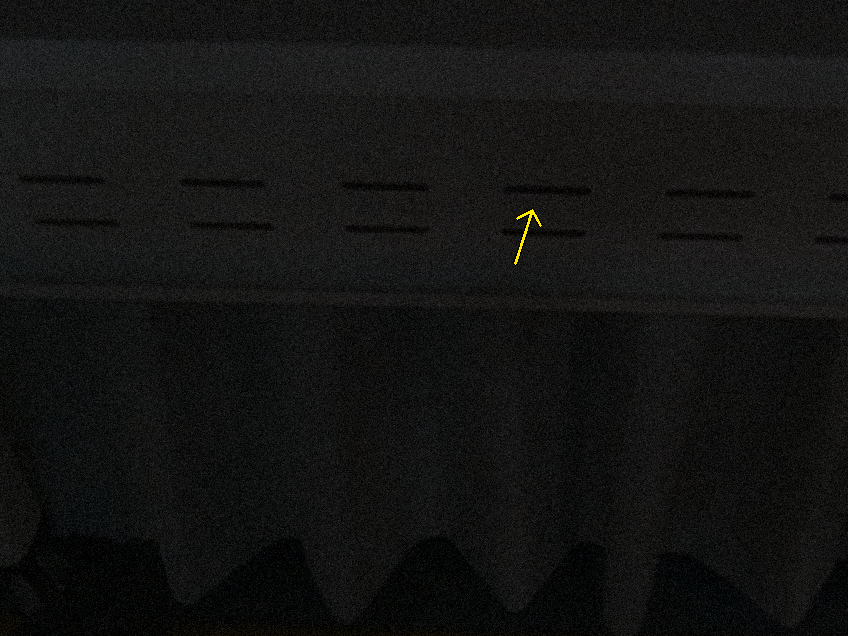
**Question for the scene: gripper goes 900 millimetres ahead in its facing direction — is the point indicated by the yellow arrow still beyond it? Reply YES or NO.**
NO

